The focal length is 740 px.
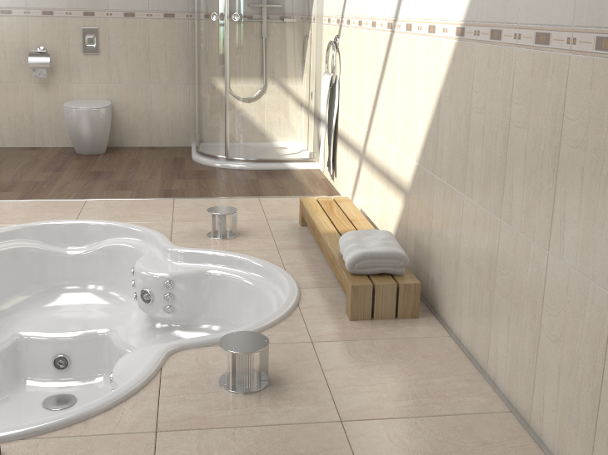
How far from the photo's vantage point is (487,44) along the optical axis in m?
2.26

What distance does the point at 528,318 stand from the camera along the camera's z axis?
204 cm

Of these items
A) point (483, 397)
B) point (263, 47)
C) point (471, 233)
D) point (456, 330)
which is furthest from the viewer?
point (263, 47)

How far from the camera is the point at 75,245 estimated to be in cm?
380

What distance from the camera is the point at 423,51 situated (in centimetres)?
287

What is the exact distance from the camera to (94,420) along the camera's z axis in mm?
2024

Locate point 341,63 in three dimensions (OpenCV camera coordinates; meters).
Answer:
(0.23, -0.99, 4.41)

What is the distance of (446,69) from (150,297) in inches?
64.5

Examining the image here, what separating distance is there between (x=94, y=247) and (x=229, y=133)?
1.69m

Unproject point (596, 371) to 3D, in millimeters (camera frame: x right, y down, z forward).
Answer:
(666, 327, 1708)

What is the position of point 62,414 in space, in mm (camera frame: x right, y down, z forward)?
(-652, 504, 2009)

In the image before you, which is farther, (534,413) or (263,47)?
(263,47)

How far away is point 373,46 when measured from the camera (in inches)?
144

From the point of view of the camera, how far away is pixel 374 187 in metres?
3.70

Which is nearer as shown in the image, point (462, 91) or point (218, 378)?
point (218, 378)

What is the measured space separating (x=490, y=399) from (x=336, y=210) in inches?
64.0

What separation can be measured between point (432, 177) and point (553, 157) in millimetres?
945

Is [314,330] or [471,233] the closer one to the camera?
[471,233]

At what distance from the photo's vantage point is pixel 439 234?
9.02ft

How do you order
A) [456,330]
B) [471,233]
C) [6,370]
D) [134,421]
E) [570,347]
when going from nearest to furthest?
[570,347] < [134,421] < [471,233] < [456,330] < [6,370]

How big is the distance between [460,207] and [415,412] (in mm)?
754

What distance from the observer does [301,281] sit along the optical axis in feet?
10.1

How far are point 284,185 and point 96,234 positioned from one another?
1.38 metres
